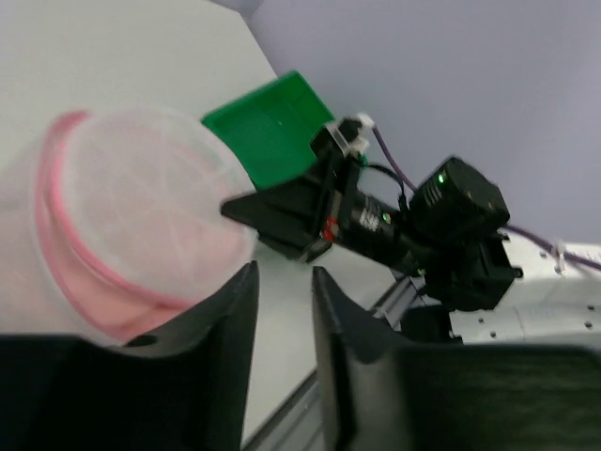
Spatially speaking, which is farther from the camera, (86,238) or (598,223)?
(598,223)

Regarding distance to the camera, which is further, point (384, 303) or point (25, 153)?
point (384, 303)

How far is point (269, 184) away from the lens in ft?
2.004

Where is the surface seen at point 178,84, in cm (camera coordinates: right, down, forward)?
(-18.4, -22.0, 55.9)

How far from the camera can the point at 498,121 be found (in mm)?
656

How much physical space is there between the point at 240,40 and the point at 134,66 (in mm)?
330

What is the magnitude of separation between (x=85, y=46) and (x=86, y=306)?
404mm

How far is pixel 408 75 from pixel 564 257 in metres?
0.487

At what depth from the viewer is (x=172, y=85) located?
0.547 meters

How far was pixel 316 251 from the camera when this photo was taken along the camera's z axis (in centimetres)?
31.8

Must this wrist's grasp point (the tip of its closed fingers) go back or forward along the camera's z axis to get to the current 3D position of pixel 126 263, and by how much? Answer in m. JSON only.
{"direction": "forward", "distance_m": 0.064}

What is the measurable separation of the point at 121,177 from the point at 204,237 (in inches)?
2.68

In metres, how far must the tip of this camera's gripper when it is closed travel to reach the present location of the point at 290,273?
0.400

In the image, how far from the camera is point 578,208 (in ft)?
2.042

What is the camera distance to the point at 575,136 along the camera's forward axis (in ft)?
1.979

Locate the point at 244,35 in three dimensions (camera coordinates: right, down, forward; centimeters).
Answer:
(-11.9, -41.9, 79.5)

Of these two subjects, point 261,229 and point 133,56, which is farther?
point 133,56

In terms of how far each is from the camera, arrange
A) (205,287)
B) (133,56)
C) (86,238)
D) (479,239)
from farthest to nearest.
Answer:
(133,56) → (479,239) → (205,287) → (86,238)

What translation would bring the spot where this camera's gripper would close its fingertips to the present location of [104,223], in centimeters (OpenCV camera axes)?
(-10.8, -2.0, 6.4)

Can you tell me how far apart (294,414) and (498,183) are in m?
0.541

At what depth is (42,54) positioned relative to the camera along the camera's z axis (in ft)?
1.347

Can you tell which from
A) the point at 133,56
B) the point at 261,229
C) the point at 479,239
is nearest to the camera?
the point at 261,229

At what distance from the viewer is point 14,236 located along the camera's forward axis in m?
0.311

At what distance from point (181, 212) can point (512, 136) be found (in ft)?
2.045

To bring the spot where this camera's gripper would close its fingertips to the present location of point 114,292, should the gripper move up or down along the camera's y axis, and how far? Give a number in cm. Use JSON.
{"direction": "down", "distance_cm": 2.0}

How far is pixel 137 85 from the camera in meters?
0.496

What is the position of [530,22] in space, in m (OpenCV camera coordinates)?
(0.381, -0.340, 0.600)
